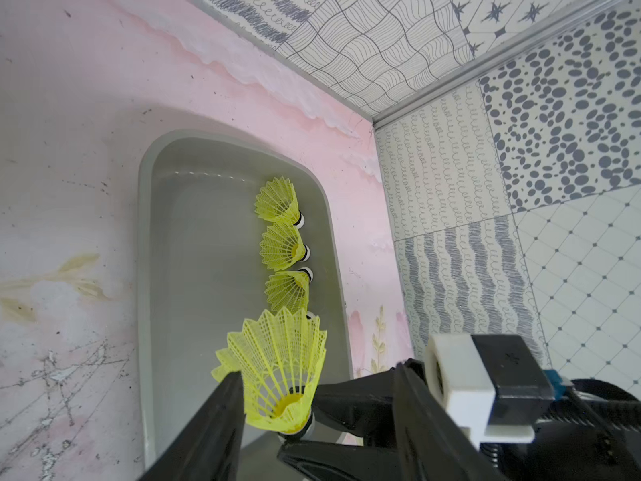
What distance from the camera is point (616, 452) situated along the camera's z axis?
0.139 m

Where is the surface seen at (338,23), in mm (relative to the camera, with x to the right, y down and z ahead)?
(32, -365, 474)

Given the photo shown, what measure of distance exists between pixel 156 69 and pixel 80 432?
34.4 centimetres

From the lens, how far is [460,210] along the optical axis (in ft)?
2.208

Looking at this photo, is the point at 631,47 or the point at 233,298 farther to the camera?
the point at 631,47

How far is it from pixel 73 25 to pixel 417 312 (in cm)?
80.0

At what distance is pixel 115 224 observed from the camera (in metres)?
0.256

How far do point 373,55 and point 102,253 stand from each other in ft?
1.919

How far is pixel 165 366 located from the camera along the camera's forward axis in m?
0.263

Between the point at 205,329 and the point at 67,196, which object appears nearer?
the point at 67,196

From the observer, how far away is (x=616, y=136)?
1.640 ft

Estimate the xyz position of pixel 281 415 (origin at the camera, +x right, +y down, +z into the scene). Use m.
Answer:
(-0.023, 0.096, 0.160)

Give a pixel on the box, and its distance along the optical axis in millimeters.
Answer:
(144, 249), 214 millimeters

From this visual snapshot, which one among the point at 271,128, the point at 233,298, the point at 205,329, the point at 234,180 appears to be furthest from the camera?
the point at 271,128

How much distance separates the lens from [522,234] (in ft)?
1.942

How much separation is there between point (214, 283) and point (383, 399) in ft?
0.719

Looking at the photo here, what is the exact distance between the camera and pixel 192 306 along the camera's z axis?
0.960ft

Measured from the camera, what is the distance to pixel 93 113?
0.845ft
